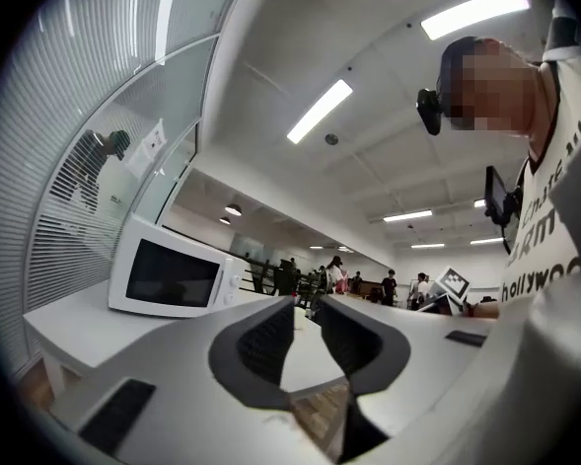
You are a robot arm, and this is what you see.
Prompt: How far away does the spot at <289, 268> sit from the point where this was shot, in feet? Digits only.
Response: 8.0

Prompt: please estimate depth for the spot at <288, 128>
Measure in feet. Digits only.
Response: 7.9

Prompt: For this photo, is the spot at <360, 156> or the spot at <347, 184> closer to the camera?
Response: spot at <360, 156>

